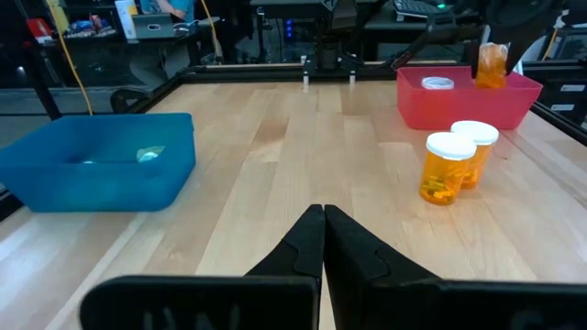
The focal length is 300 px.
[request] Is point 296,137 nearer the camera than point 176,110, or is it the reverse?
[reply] point 296,137
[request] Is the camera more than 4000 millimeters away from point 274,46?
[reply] no
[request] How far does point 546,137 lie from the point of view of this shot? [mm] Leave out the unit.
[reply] 437
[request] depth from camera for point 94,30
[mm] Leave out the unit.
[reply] 2183
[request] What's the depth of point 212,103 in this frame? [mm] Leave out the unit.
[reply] 618
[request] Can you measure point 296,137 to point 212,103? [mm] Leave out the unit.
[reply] 246
